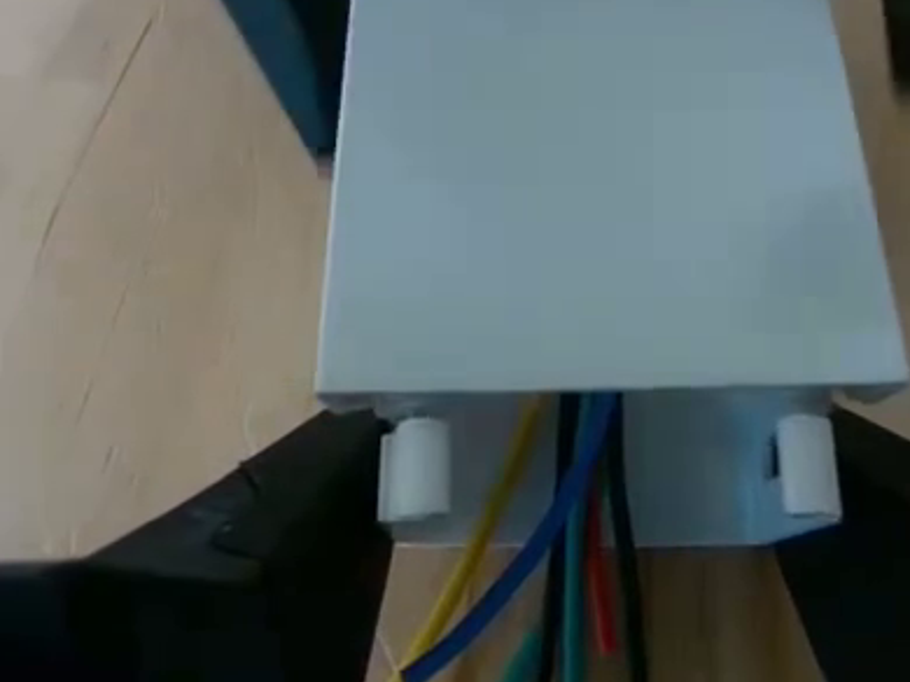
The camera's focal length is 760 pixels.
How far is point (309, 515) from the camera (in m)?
0.066
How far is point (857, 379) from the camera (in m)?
0.061
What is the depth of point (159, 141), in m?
0.137
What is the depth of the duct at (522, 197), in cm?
6.8
